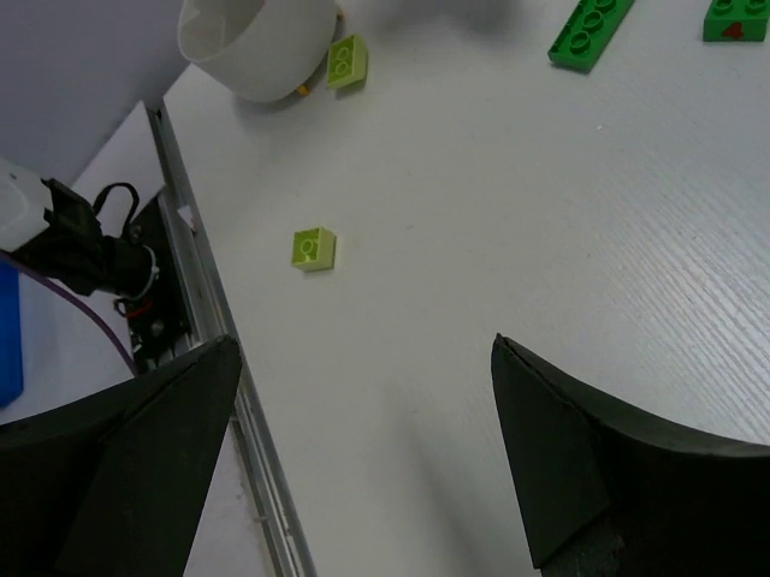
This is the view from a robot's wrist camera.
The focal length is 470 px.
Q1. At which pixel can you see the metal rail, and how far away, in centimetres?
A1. (205, 325), 50.4 centimeters

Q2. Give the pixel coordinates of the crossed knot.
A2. I don't see the crossed knot anywhere in the frame.

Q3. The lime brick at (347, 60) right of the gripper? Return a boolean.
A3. false

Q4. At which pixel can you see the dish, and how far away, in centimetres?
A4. (259, 48), 42.5 centimeters

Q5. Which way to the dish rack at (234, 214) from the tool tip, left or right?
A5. The camera can't see the dish rack from here.

